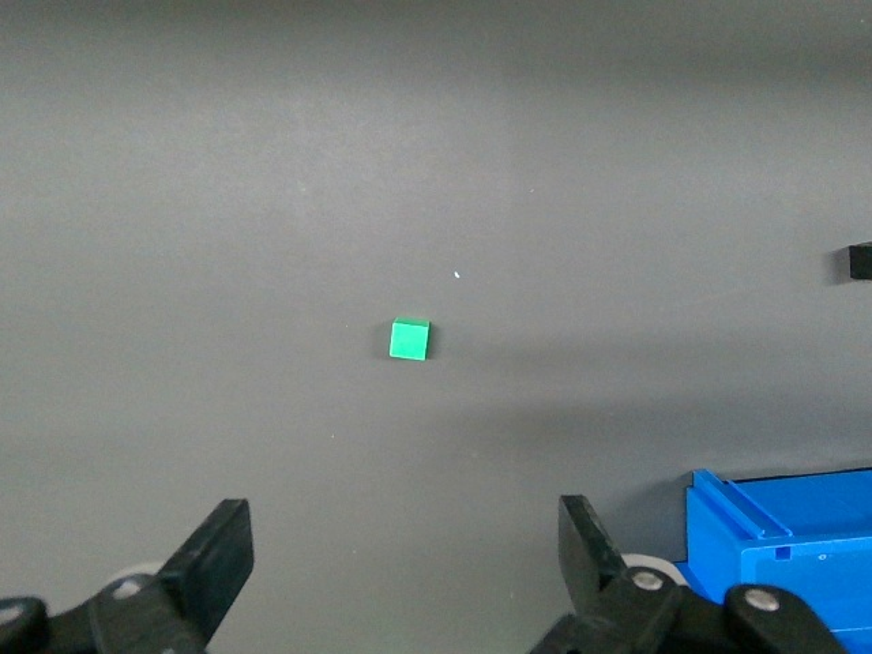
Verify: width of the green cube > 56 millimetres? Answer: no
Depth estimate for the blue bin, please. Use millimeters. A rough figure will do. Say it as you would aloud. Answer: four hundred seventy-nine millimetres
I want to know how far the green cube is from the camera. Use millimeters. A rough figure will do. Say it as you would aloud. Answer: five hundred fifty-one millimetres
